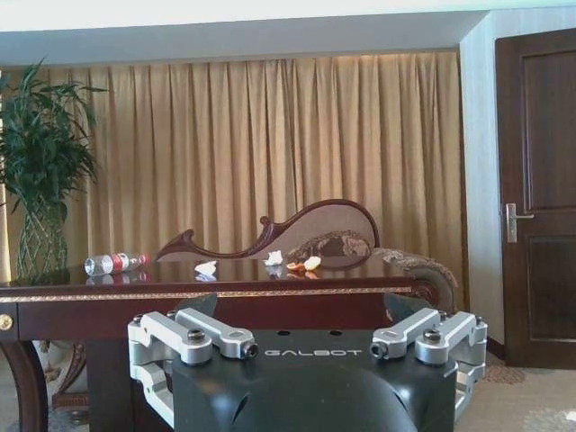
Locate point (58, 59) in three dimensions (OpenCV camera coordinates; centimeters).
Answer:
(-182.6, -128.4, 282.7)

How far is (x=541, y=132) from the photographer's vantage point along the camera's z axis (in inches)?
82.12

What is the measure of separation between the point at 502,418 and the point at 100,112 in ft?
11.736

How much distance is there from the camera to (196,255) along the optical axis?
2517mm

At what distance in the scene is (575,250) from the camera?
6.749 feet

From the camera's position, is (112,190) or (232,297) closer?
(232,297)

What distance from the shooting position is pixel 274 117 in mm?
3054

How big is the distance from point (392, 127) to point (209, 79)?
1677 millimetres

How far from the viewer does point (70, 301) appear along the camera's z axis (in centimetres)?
96.9

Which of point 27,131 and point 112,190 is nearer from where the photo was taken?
point 27,131

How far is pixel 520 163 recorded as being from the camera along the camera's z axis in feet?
6.928

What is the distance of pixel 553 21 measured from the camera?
223.8 centimetres

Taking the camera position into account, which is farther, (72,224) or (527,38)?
(72,224)

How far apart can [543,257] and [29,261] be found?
331.4 centimetres

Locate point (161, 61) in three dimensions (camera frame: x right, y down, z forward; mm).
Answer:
(-1083, -1384, 3093)

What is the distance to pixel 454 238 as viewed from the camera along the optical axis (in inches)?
121.36

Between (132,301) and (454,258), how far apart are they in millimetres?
2859

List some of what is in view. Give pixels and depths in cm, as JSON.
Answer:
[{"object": "bottle", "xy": [113, 263], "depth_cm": 112.9}]
